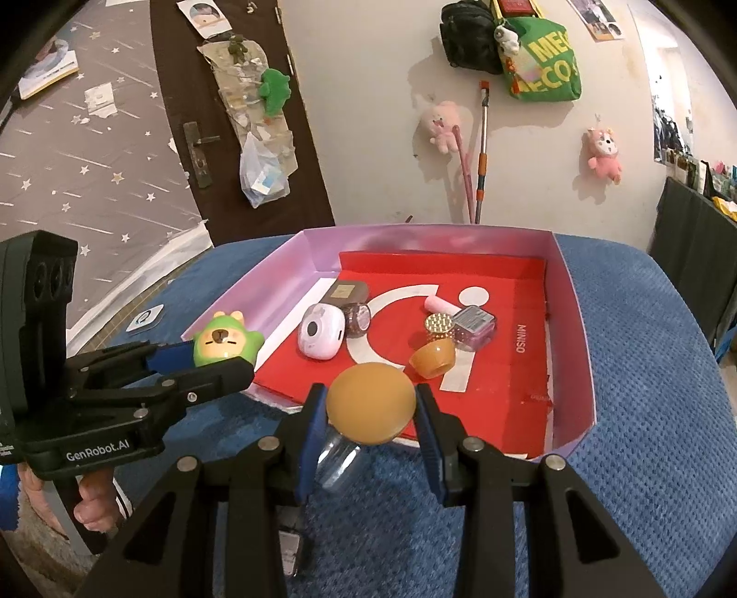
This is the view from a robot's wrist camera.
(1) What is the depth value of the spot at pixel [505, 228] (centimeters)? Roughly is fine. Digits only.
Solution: 26
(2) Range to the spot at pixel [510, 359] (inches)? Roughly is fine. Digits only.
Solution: 8
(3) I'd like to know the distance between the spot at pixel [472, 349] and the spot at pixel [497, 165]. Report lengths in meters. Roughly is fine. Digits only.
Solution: 1.18
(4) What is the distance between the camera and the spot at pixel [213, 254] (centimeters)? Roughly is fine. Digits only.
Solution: 62
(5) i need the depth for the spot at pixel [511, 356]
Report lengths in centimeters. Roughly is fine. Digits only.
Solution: 21
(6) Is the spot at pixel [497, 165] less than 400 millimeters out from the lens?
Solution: no
